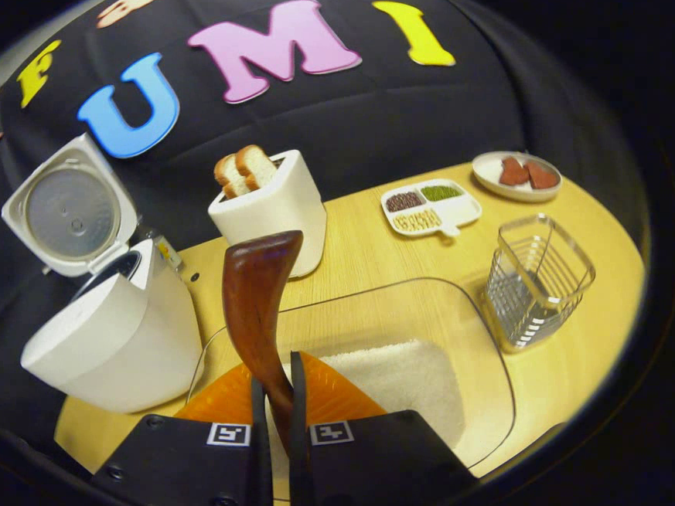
Operator: Tell me if the point at [250, 385] is farther away than the white toaster located at [276, 205]. Write 1 for yes and 0 for no.
Robot: 0
Operator: Tell me if the point at [472, 338] is farther away than the point at [476, 159]. Write 1 for yes and 0 for no.
Robot: 0
Operator: Tell me if the point at [159, 178] is farther away than the point at [462, 381]. Write 1 for yes and 0 for no.
Robot: 1
Operator: Tell me if the point at [353, 368] is farther away than the point at [363, 229]. Write 1 for yes and 0 for no.
Robot: 0
Operator: distance the point at [472, 338] and the white toaster located at [276, 205]
I need it in cm.
Robot: 29.3 cm.
